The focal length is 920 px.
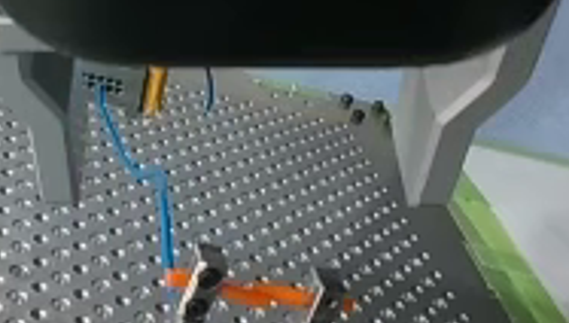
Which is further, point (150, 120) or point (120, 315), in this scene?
point (150, 120)

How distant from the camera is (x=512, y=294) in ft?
1.93

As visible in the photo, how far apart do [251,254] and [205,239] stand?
0.03 metres

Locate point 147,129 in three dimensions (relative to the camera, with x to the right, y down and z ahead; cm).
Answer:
(-9.1, -2.1, 61.3)

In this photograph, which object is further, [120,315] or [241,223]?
[241,223]

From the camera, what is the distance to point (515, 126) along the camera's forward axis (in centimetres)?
91.7

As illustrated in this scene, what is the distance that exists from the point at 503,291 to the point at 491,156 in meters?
0.24

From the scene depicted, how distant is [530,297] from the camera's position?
590mm

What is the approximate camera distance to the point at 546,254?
66.2cm

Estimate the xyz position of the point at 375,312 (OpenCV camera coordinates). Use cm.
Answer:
(4.8, 8.1, 51.0)

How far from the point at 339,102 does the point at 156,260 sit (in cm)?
34.8

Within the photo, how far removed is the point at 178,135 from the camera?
0.62m

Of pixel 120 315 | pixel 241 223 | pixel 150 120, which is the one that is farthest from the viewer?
pixel 150 120

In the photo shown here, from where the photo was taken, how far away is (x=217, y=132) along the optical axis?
64.7cm

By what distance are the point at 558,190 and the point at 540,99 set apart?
17.8 centimetres

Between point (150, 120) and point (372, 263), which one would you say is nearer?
point (372, 263)

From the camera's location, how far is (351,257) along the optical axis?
55.4cm

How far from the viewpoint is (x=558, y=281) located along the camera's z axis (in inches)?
24.87

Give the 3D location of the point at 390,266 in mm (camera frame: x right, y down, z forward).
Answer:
(62, 62, 561)

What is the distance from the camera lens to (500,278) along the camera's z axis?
0.60m

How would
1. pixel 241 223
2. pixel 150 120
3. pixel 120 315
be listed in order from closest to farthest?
pixel 120 315 → pixel 241 223 → pixel 150 120

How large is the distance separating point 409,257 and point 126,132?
19.5cm

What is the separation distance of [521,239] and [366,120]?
165 millimetres
